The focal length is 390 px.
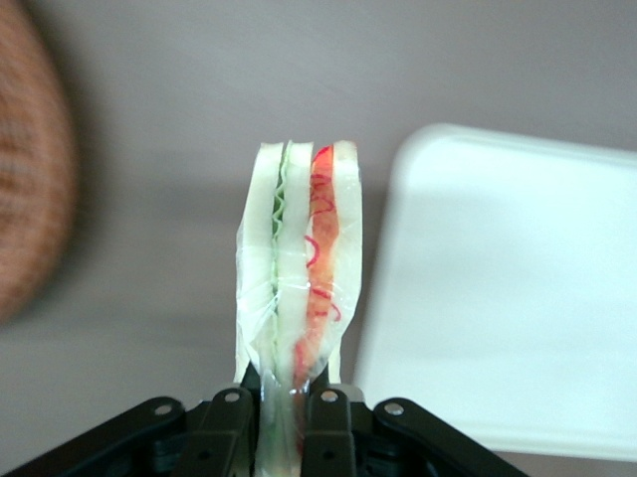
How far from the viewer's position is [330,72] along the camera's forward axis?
257 millimetres

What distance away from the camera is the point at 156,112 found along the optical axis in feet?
0.848

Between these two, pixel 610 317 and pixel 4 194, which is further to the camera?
pixel 610 317

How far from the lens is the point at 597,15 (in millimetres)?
254

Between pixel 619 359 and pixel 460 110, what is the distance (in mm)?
261

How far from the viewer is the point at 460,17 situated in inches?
9.87

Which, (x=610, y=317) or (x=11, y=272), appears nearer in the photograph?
(x=11, y=272)

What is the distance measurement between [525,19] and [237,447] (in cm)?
29.8

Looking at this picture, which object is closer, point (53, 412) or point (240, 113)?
point (240, 113)

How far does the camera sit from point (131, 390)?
0.323 meters

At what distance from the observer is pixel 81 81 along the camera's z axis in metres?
0.249

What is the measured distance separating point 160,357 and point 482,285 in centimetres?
26.7

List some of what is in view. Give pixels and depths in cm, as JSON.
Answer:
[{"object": "tray", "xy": [508, 299], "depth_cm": 31.2}, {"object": "basket", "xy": [30, 209], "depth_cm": 24.4}, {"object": "sandwich", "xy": [300, 288], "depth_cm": 12.7}]

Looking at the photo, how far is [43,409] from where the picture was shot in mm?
325

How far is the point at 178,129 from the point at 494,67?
0.718 ft

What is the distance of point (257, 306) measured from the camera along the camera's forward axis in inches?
5.05

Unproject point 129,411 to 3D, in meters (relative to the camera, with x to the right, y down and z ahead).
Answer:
(-0.054, 0.048, 0.109)

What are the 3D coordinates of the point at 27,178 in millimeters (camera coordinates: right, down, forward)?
(-192, -43, 251)
